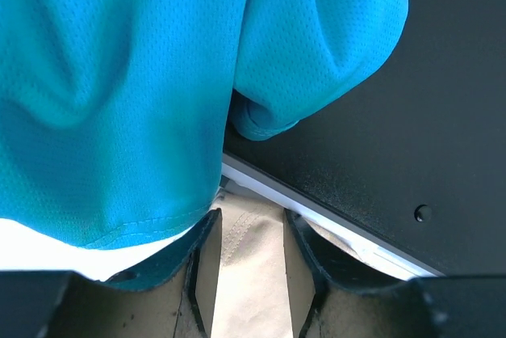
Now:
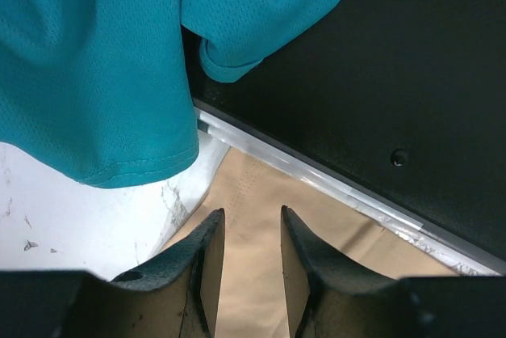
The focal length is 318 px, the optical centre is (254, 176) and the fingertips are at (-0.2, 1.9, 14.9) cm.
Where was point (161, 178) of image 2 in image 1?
[170, 235]
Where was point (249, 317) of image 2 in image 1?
out of view
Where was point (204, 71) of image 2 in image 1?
[238, 131]
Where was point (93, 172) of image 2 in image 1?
[96, 237]
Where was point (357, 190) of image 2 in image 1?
[374, 244]
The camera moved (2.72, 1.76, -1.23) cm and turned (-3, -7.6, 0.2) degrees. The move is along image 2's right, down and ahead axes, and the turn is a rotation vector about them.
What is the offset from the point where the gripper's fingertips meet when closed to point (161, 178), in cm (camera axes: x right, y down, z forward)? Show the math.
In image 1: (170, 235)
Lens distortion: small
Without the rotation = (170, 235) rotated by (3, 7.6, -0.2) degrees = (215, 217)
Shift in x = 215 - 161 = 54 px
Pixels from centre = 215 - 254 = -39 px
Depth = (focal length × move right - pixels from centre × move ahead) / shift = (318 × 2.72 - (-39) × (-1.23)) / 54 = (864.96 - 47.97) / 54 = 816.99 / 54 = 15.1 cm
Right of the camera = (x - centre x) × depth / focal length = (161 - 254) × 15.1 / 318 = -4.4 cm
Down from the camera = (y - centre y) × depth / focal length = (178 - 176) × 15.1 / 318 = 0.1 cm
From the fingertips = (right, down, depth) - fingertips = (-4.4, 0.1, 15.1) - (-0.2, 1.9, 14.9) = (-4.2, -1.8, 0.2) cm
Between the fingers? maybe
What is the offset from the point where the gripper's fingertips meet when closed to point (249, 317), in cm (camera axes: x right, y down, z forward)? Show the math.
In image 1: out of view, so can't triangulate
Estimated depth ≈ 22.3 cm
Right of the camera = (x - centre x) × depth / focal length = (249 - 254) × 22.3 / 318 = -0.4 cm
Down from the camera = (y - centre y) × depth / focal length = (317 - 176) × 22.3 / 318 = 9.9 cm
From the fingertips = (right, down, depth) - fingertips = (-0.4, 9.9, 22.3) - (-0.2, 1.9, 14.9) = (-0.2, 8.0, 7.4) cm
Between the fingers? no
